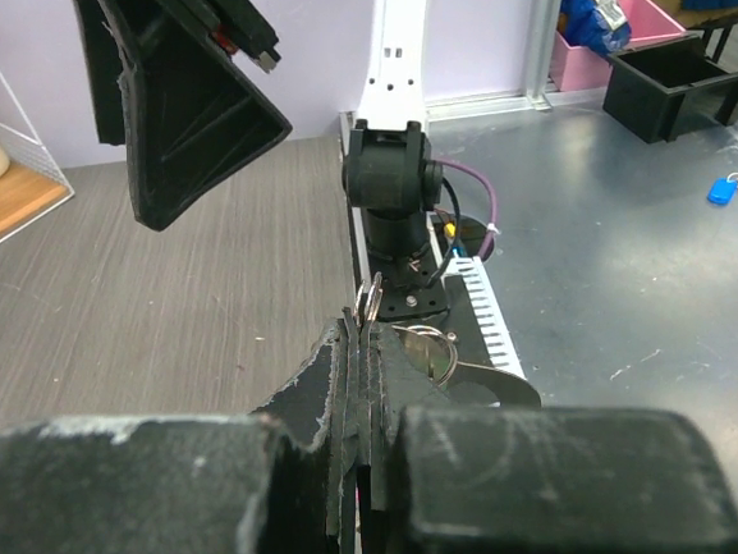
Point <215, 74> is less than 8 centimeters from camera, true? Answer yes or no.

No.

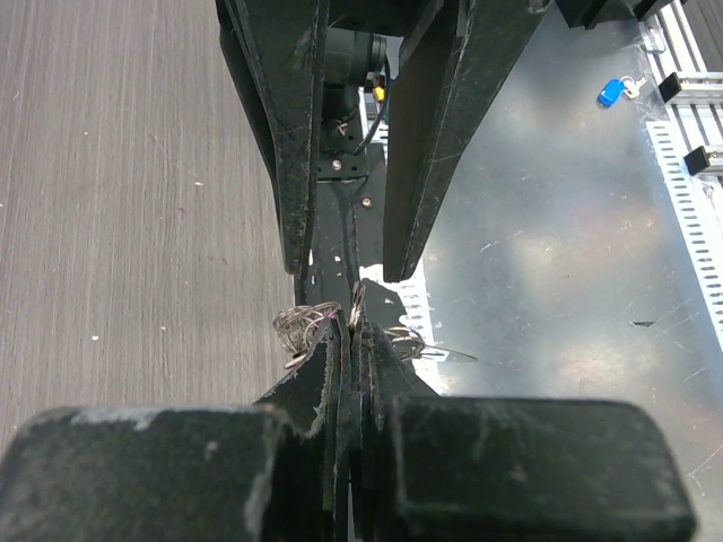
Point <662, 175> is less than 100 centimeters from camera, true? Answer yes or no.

Yes.

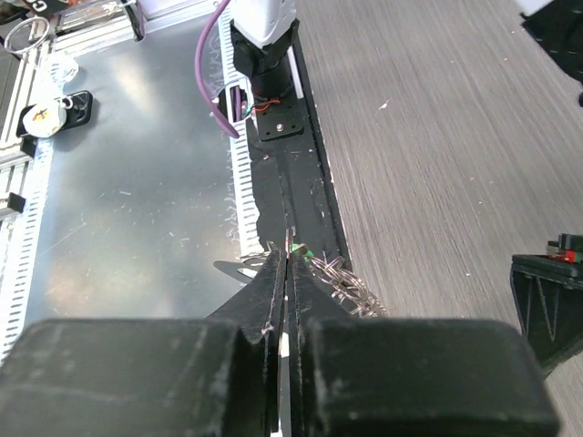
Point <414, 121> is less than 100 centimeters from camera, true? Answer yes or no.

Yes.

